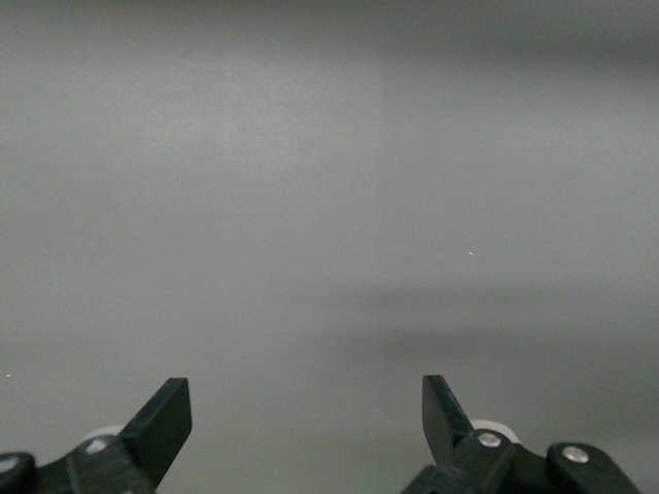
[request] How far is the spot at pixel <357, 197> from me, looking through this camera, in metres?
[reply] approximately 0.570 m
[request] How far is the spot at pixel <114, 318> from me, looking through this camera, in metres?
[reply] approximately 0.597 m
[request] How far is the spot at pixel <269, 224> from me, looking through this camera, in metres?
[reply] approximately 0.576 m
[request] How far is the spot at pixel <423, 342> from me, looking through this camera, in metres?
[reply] approximately 0.604 m
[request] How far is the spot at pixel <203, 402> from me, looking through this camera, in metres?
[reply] approximately 0.619 m
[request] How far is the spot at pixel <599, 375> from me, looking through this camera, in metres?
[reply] approximately 0.616 m
